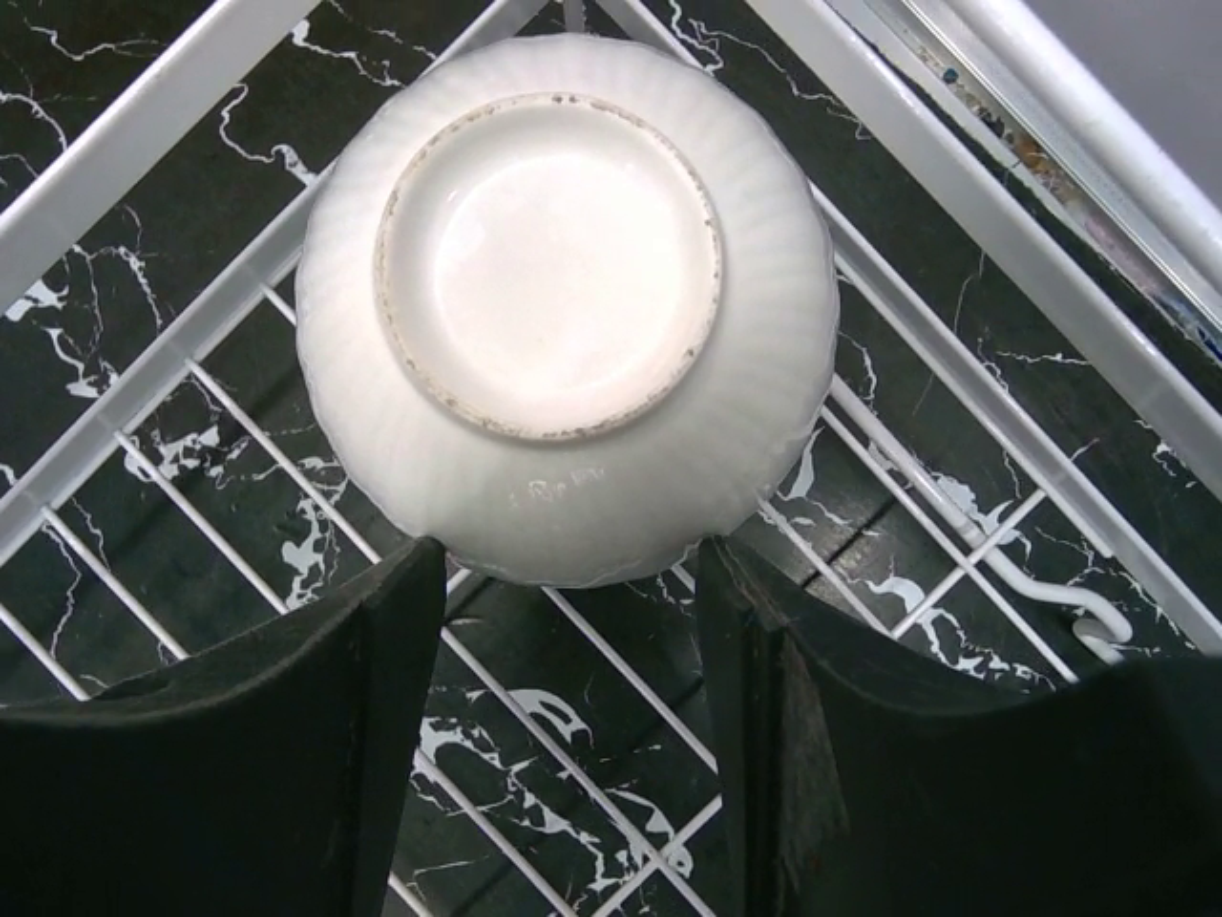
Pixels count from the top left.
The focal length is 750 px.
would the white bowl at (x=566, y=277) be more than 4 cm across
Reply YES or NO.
YES

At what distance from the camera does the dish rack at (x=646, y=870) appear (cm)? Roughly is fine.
Estimated at 23 cm.

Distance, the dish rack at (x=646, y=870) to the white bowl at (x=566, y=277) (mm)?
The distance is about 190 mm.

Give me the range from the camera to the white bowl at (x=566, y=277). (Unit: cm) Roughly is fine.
The depth is 11 cm.

